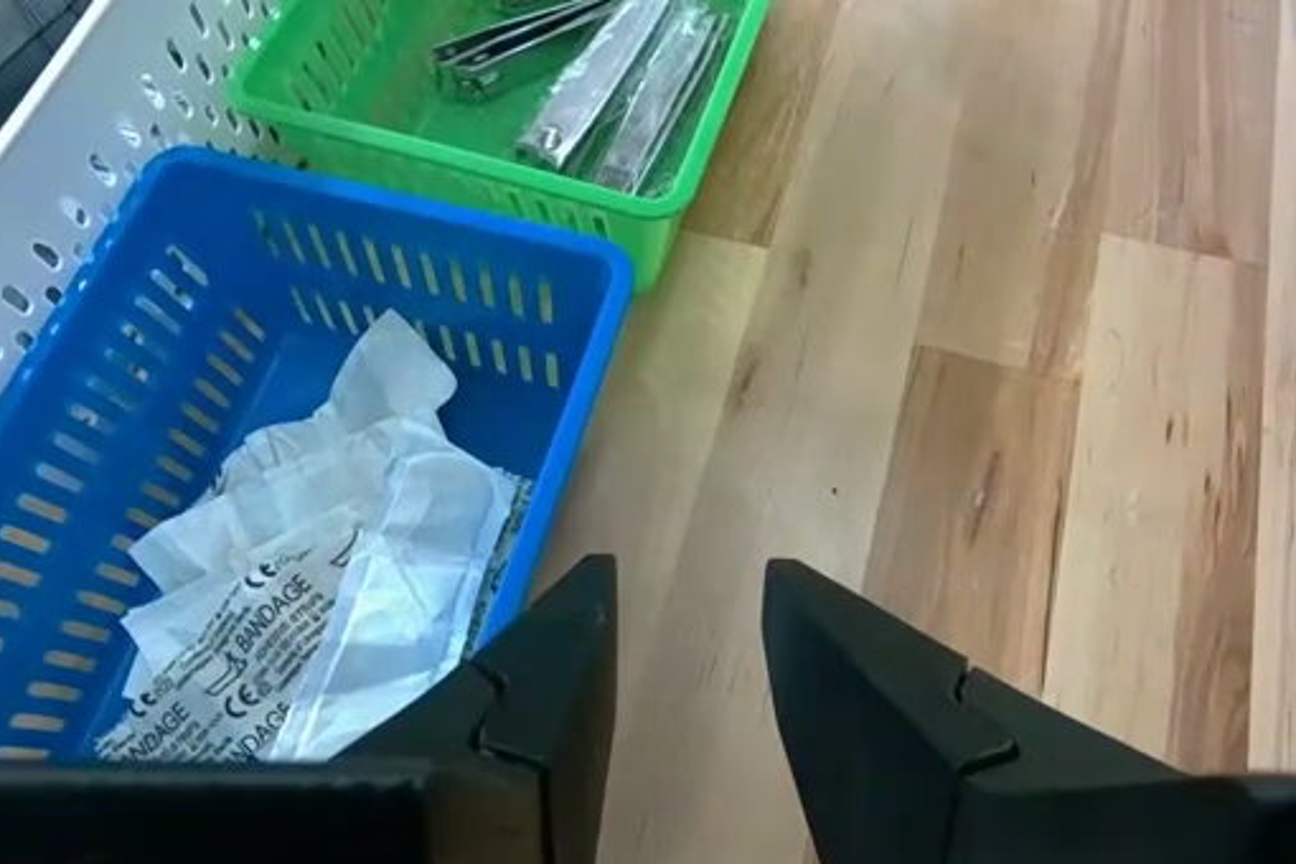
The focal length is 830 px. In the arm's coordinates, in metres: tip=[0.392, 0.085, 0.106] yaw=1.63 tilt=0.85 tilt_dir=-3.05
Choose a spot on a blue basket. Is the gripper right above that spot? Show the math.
Blue basket: at (171, 501)
Spot straight below the gripper: (678, 736)
Offset right in the image ≈ -0.123 m
Offset up in the image ≈ 0.053 m
Image right, in the arm's axes = (cos(yaw), sin(yaw)) = (cos(1.63), sin(1.63)) = (-0.059, 0.998)
Image up, in the arm's axes = (-sin(yaw), cos(yaw)) = (-0.998, -0.059)
Move = offset right · image right + offset up · image up = -0.123 · (-0.059, 0.998) + 0.053 · (-0.998, -0.059) = (-0.046, -0.126) m
New position = tip + move = (0.392, 0.085) + (-0.046, -0.126) = (0.346, -0.041) m
Length of the move = √((-0.046)² + (-0.126)²) = 0.134 m
Lined up (within 0.02 m)? 0.134 ≥ 0.02, so no
